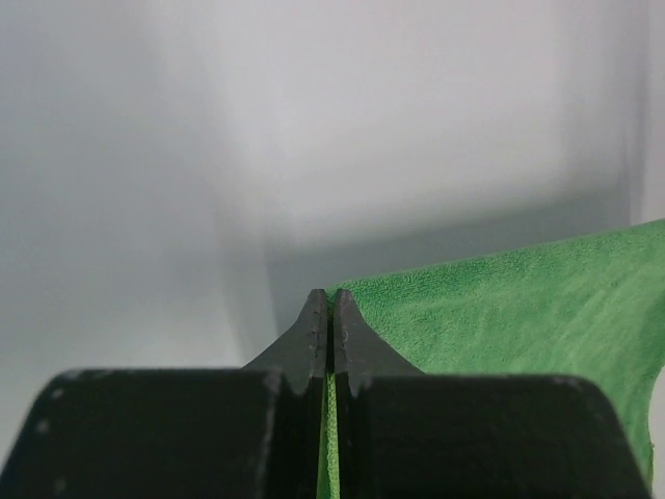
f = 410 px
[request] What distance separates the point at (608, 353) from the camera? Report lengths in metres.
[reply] ~0.275 metres
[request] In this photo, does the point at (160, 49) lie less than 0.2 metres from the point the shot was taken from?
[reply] Yep
